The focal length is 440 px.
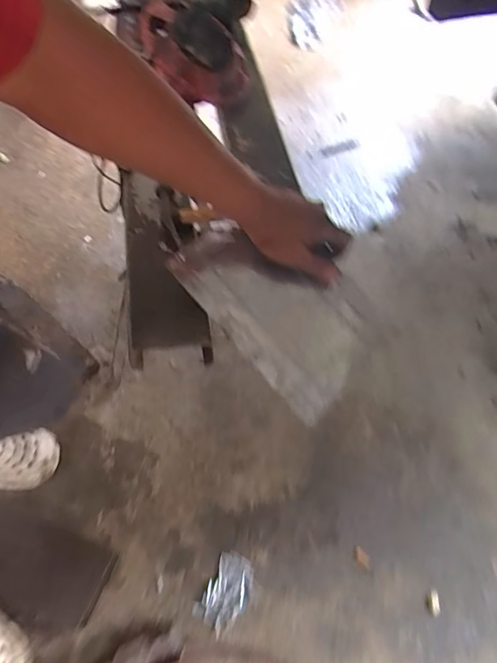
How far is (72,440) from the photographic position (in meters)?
0.958

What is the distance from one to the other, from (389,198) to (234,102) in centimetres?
89.9

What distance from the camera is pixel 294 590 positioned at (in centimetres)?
83.8

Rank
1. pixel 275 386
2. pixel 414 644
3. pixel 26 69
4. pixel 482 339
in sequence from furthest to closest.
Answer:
1. pixel 482 339
2. pixel 414 644
3. pixel 275 386
4. pixel 26 69

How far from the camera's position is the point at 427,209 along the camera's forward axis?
59.99 inches

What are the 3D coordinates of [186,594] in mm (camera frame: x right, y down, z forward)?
(-115, 487, 809)

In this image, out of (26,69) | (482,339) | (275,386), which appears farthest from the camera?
(482,339)

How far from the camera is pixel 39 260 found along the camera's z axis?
1196 mm

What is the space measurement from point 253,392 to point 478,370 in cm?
58.1

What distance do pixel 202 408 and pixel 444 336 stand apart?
66.0 cm

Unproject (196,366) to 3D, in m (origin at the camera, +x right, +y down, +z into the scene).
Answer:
(-0.128, 0.085, 1.070)

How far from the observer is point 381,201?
148.4cm

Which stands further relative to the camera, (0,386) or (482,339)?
(482,339)

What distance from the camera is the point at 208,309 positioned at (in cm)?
54.0

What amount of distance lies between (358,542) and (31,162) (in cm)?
140.4

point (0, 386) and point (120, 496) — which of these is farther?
point (120, 496)

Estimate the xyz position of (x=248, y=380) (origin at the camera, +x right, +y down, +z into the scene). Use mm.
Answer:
(1, 117, 1042)

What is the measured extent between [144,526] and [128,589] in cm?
11.0

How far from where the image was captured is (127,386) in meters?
1.021

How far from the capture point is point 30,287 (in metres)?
1.154

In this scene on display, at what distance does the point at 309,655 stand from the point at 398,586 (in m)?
0.206

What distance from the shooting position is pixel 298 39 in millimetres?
2019

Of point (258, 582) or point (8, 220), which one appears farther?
point (8, 220)
